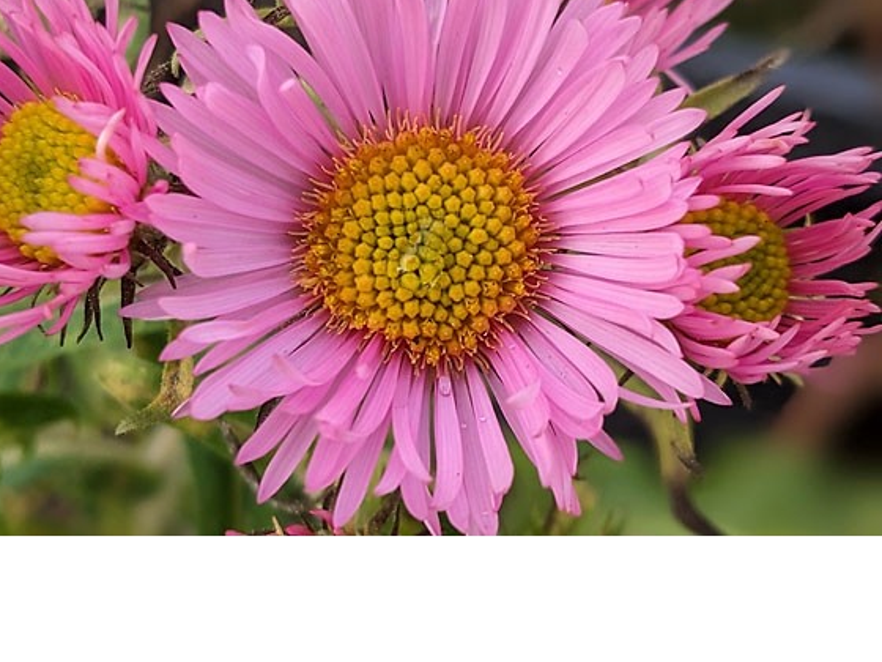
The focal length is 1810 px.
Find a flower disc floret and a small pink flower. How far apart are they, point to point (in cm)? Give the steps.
Flower disc floret: at (422, 243), depth: about 11.1 cm
Small pink flower: at (426, 224), depth: about 11.2 cm
Offset across the image: about 0.1 cm
Depth offset = 11.2 - 11.1 = 0.1 cm
Distance = sqrt(offset across the image^2 + depth offset^2) = sqrt(0.1^2 + 0.1^2) = 0.1 cm
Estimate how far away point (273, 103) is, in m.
0.107
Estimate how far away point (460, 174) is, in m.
0.114
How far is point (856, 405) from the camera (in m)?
0.150
